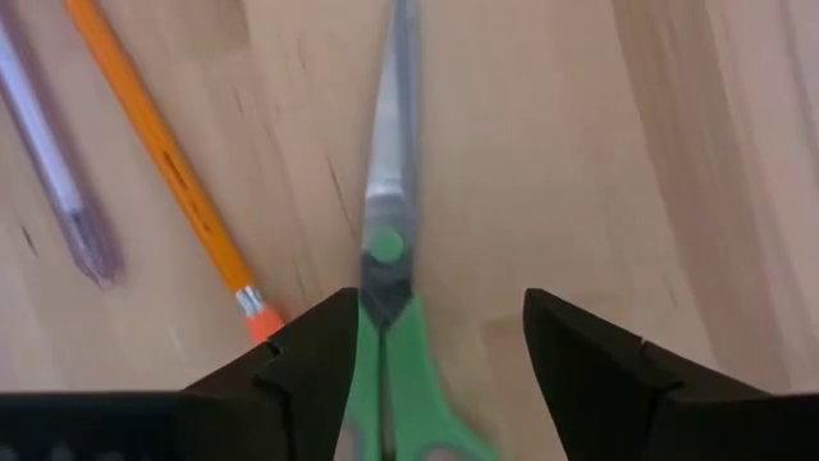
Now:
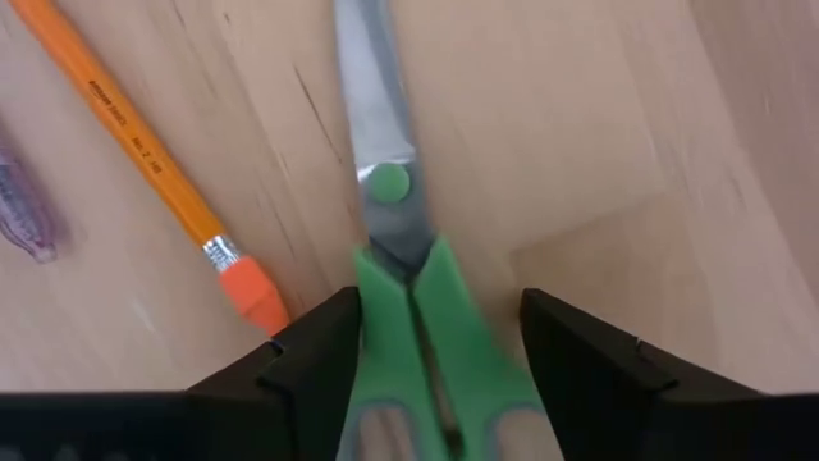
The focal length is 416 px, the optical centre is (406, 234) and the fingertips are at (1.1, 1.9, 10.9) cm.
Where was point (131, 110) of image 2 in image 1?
[192, 179]
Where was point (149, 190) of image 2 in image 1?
[196, 242]
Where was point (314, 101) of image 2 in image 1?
[339, 186]
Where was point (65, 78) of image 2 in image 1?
[141, 144]
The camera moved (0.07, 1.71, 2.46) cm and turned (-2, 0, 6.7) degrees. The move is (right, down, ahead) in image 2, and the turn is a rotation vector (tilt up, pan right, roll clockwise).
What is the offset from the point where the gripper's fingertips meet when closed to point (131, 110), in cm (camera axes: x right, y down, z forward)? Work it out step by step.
In image 1: (192, 179)
Lens distortion: small
Without the rotation = (192, 179) rotated by (2, 0, -6.7) degrees = (185, 190)
Parallax in y = 190 − 110 = 80 px
Pixels from centre = 190 − 234 = -44 px
Depth = (focal length × move down − pixels from centre × move ahead) ÷ parallax = (416 × 1.71 − (-44) × 2.46) ÷ 80 = (711.36 − (-108.24)) ÷ 80 = 819.6 ÷ 80 = 10.2 cm
Right of the camera = (x − centre x) × depth ÷ focal length = (131 − 406) × 10.2 ÷ 416 = -6.7 cm
Down from the camera = (y − centre y) × depth ÷ focal length = (110 − 234) × 10.2 ÷ 416 = -3.0 cm
Offset = (right, down, depth) − fingertips = (-6.7, -3.0, 10.2) − (1.1, 1.9, 10.9) = (-7.8, -4.9, -0.7) cm
Between the fingers? no
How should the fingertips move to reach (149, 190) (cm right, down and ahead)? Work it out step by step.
In image 1: (196, 242)
Lens distortion: small
Without the rotation = (196, 242) rotated by (2, 0, -6.7) degrees = (198, 252)
Parallax in y = 252 − 190 = 62 px
Pixels from centre = 252 − 234 = 18 px
Depth = (focal length × move down − pixels from centre × move ahead) ÷ parallax = (416 × 1.71 − 18 × 2.46) ÷ 62 = (711.36 − 44.28) ÷ 62 = 667.08 ÷ 62 = 10.8 cm
Right of the camera = (x − centre x) × depth ÷ focal length = (149 − 406) × 10.8 ÷ 416 = -6.7 cm
Down from the camera = (y − centre y) × depth ÷ focal length = (190 − 234) × 10.8 ÷ 416 = -1.1 cm
Offset = (right, down, depth) − fingertips = (-6.7, -1.1, 10.8) − (1.1, 1.9, 10.9) = (-7.8, -3.0, -0.1) cm
Between the fingers? no
